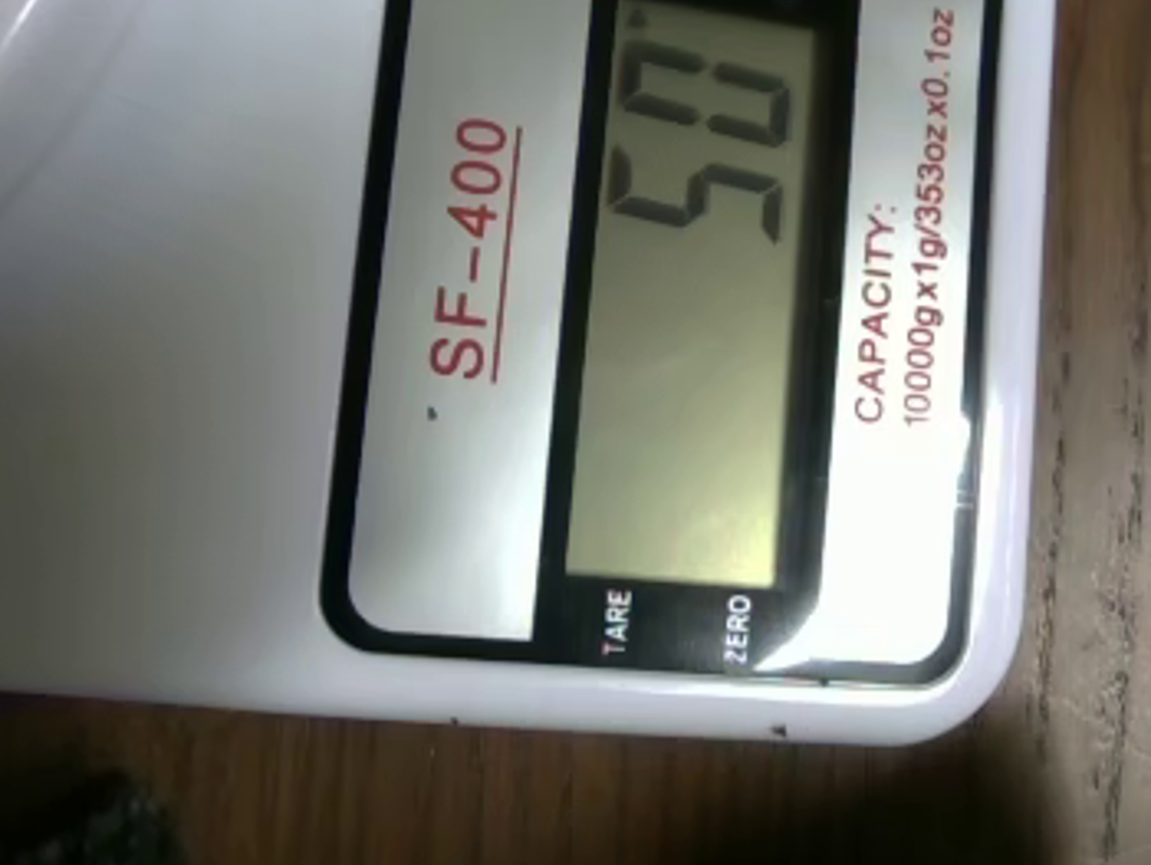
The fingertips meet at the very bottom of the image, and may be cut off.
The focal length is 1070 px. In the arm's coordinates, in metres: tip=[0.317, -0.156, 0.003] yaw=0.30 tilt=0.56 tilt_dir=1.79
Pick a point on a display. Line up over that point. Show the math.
Display: pixel (711, 152)
Where the gripper would land: (669, 815)
Gap right in the image ≈ 0.003 m
Gap up in the image ≈ 0.063 m
Image right, in the arm's axes = (cos(yaw), sin(yaw)) = (cos(0.30), sin(0.30)) = (0.955, 0.296)
Image up, in the arm's axes = (-sin(yaw), cos(yaw)) = (-0.296, 0.955)
Move = gap right * image right + gap up * image up = 0.003 * (0.955, 0.296) + 0.063 * (-0.296, 0.955) = (-0.016, 0.061) m
Target = tip + move = (0.317, -0.156) + (-0.016, 0.061) = (0.301, -0.095) m
Distance to move = sqrt((-0.016)^2 + 0.061^2) = 0.063 m
Lined up before moving (within 0.02 m)? 0.063 >= 0.02, so no
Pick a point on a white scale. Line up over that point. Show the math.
White scale: pixel (337, 274)
Where the gripper would land: (669, 815)
Gap right in the image ≈ -0.029 m
Gap up in the image ≈ 0.049 m
Image right, in the arm's axes = (cos(yaw), sin(yaw)) = (cos(0.30), sin(0.30)) = (0.955, 0.296)
Image up, in the arm's axes = (-sin(yaw), cos(yaw)) = (-0.296, 0.955)
Move = gap right * image right + gap up * image up = -0.029 * (0.955, 0.296) + 0.049 * (-0.296, 0.955) = (-0.042, 0.038) m
Target = tip + move = (0.317, -0.156) + (-0.042, 0.038) = (0.275, -0.118) m
Distance to move = sqrt((-0.042)^2 + 0.038^2) = 0.057 m
Lined up before moving (within 0.02 m)? 0.057 >= 0.02, so no
